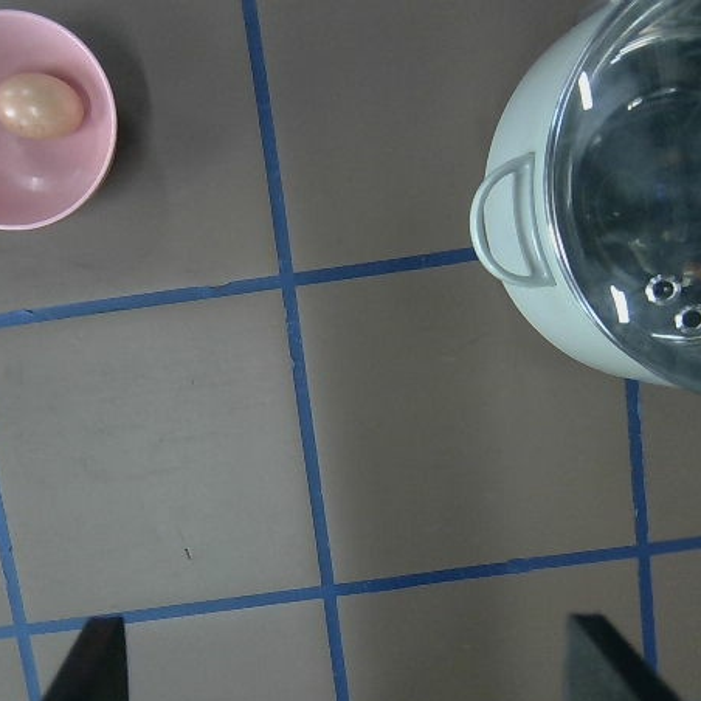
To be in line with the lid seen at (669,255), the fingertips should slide 0.237 meters to the right.
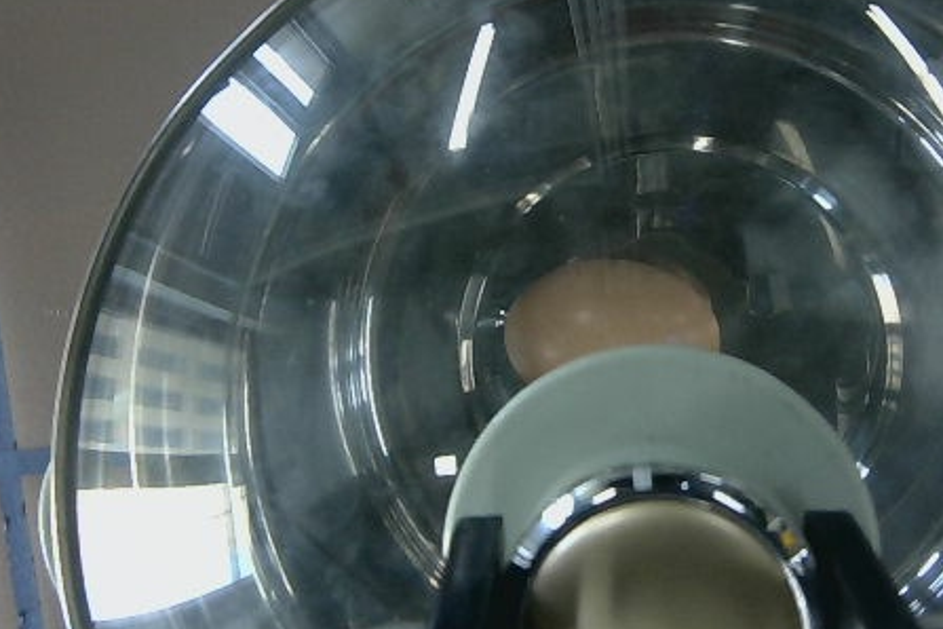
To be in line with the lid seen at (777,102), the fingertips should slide 0.041 meters to the right.
